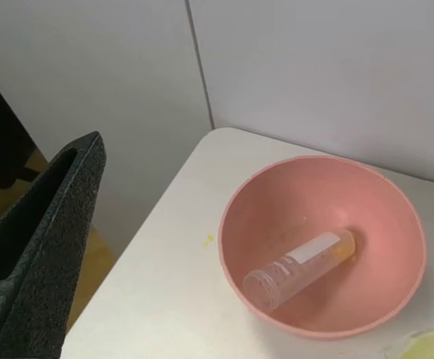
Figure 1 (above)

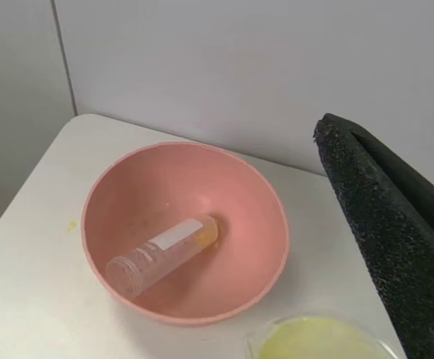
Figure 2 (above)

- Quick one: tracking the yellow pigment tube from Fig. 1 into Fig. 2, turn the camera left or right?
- left
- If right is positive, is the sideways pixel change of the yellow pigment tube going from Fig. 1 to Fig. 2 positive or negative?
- negative
